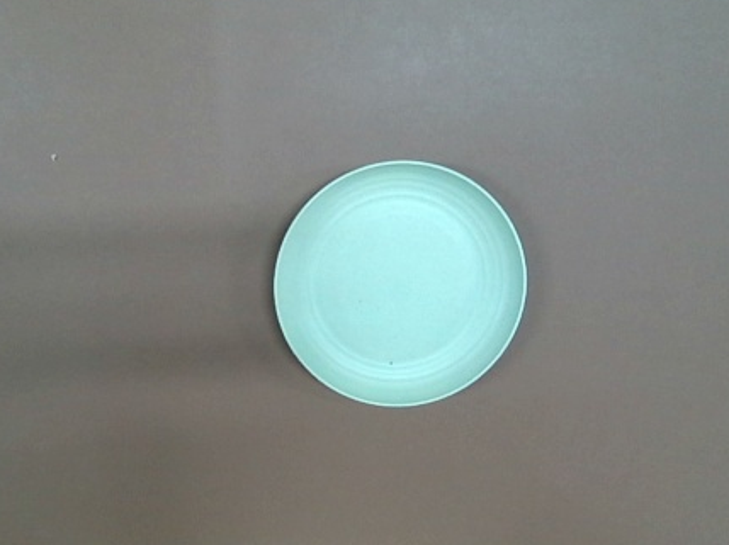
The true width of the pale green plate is 0.23 m.
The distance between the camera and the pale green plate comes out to 0.60 m.
